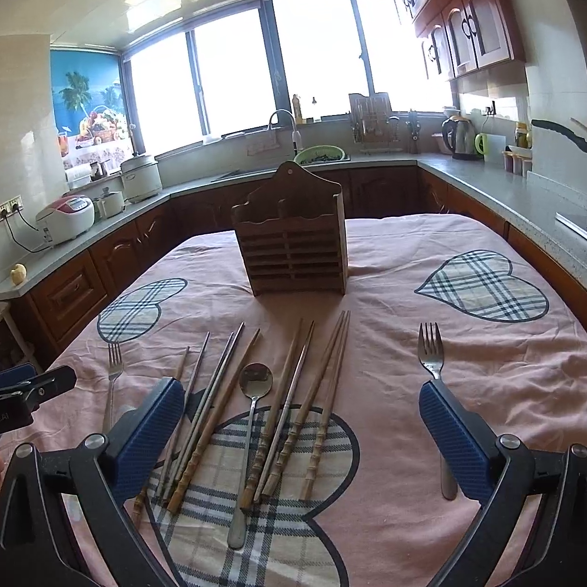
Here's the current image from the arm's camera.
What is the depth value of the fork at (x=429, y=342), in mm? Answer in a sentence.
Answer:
Seen from the camera, the fork at (x=429, y=342) lies at a depth of 292 mm.
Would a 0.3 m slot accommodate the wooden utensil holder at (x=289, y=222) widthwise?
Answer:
yep
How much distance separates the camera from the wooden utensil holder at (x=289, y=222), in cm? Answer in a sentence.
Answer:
Relative to the camera, the wooden utensil holder at (x=289, y=222) sits at a depth of 37.5 cm.
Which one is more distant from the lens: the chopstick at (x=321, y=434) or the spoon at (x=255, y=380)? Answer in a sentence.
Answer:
Checking the chopstick at (x=321, y=434) against the spoon at (x=255, y=380), the farther from the camera turns out to be the spoon.
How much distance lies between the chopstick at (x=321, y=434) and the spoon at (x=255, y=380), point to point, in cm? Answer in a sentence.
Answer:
As the crow flies, the chopstick at (x=321, y=434) to the spoon at (x=255, y=380) is 8.6 cm.
